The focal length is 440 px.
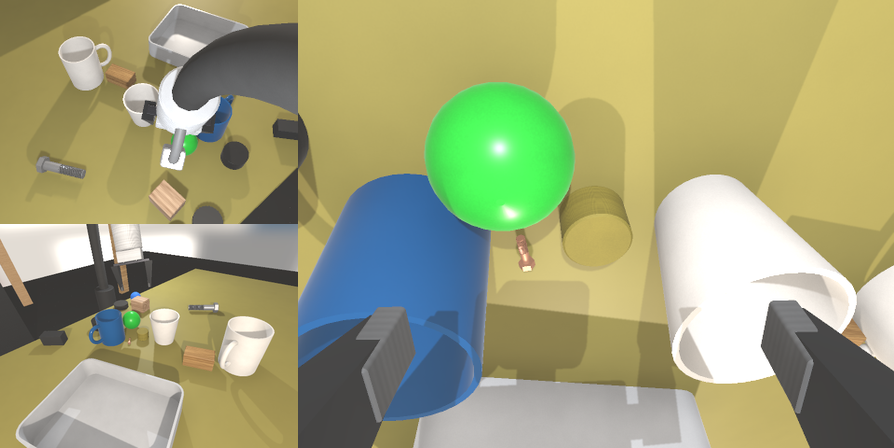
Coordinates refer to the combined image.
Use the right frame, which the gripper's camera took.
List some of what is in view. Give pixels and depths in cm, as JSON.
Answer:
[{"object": "bolt", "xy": [525, 255], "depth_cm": 23.5}, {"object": "mug", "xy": [413, 272], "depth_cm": 15.8}, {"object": "ball", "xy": [499, 155], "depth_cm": 14.3}, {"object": "cylinder", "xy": [594, 226], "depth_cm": 20.5}, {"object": "cup", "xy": [726, 256], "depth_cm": 17.2}]

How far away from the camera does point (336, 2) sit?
0.154 metres

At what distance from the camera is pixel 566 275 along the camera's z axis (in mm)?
258

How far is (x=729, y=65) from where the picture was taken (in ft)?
0.620

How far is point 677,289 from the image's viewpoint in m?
0.184

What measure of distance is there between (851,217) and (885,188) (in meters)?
0.024

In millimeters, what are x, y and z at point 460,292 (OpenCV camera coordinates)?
(-52, 26, 168)

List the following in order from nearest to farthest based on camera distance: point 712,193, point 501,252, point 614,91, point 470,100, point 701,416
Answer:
point 470,100 → point 614,91 → point 712,193 → point 501,252 → point 701,416

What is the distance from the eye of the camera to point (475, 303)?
175mm

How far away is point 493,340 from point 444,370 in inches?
3.65

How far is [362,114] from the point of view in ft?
0.591

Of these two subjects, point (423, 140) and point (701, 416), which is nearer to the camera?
point (423, 140)

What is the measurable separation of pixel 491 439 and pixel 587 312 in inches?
4.05

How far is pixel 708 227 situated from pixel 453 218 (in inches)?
4.39

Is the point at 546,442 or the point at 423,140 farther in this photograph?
the point at 546,442

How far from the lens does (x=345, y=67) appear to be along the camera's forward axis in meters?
0.168

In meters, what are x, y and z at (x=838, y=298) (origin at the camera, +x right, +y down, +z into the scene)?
(0.103, 0.032, 0.186)

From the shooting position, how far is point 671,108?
0.198m
